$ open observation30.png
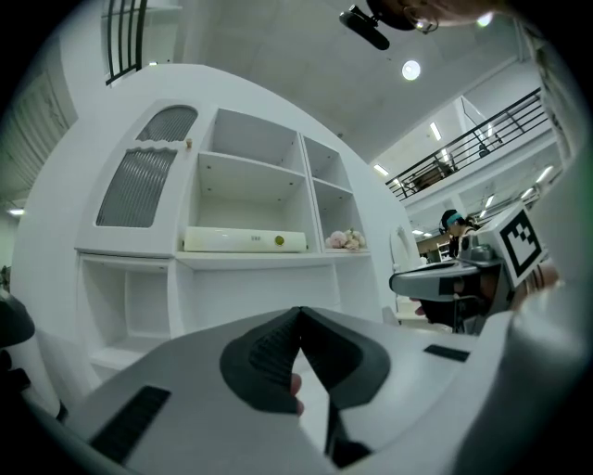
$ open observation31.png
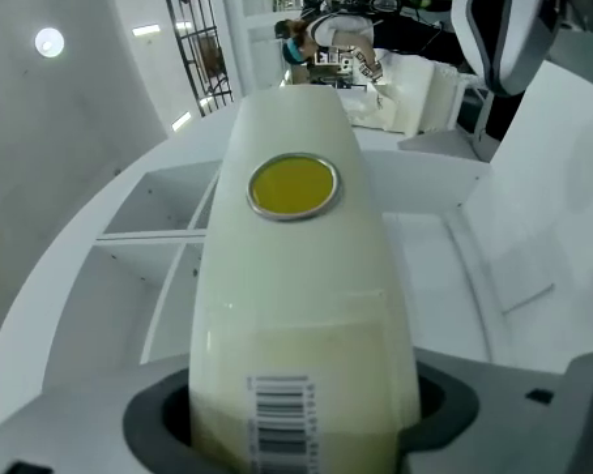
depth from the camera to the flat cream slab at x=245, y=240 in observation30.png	0.334 m
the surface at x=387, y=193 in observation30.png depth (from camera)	1.595 m
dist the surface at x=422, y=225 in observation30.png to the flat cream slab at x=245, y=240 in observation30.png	5.706 m
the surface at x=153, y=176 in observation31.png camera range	0.552 m
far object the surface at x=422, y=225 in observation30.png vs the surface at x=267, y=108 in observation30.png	the surface at x=422, y=225 in observation30.png
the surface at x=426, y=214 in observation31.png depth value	0.651 m
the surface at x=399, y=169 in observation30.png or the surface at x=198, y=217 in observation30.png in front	the surface at x=198, y=217 in observation30.png
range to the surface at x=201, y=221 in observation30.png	0.493 m
